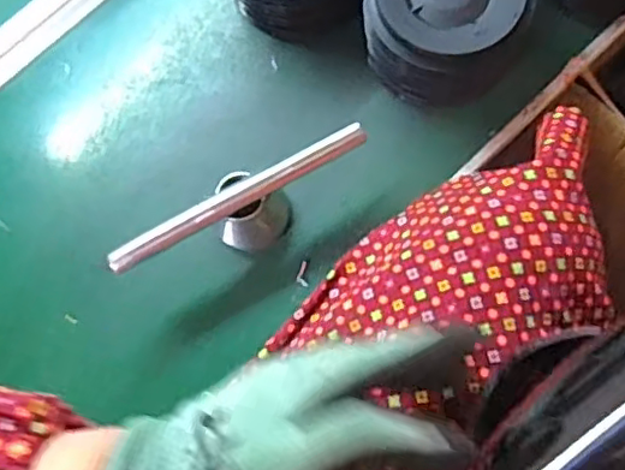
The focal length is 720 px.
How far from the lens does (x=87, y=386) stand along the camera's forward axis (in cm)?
55.9

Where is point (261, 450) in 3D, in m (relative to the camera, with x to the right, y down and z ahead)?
(-0.018, 0.078, 0.267)

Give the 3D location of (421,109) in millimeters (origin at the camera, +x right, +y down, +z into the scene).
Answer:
(91, -104, 587)

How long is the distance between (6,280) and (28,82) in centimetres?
17.0

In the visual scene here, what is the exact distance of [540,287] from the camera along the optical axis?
0.438 meters

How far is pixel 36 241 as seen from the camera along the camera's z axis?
0.590m

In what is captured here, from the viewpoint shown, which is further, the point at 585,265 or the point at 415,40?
the point at 415,40

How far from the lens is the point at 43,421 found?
0.331 metres

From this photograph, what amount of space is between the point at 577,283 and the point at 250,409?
255 millimetres

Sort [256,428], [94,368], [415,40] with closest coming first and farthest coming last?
[256,428] < [415,40] < [94,368]

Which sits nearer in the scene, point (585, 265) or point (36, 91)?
point (585, 265)

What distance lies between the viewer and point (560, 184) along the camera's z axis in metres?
0.469

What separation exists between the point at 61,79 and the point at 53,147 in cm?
6.0

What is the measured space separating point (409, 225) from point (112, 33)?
317 mm

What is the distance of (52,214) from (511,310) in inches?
14.76

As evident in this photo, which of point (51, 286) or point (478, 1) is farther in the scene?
point (51, 286)

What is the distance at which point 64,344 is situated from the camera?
1.871 feet

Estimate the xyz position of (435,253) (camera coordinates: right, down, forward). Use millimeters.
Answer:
(78, 11, 453)

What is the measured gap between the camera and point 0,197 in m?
0.597

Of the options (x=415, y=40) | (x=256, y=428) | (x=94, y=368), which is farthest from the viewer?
(x=94, y=368)

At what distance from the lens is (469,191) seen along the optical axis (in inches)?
18.90

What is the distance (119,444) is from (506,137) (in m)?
0.389

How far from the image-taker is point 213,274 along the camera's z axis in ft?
1.873
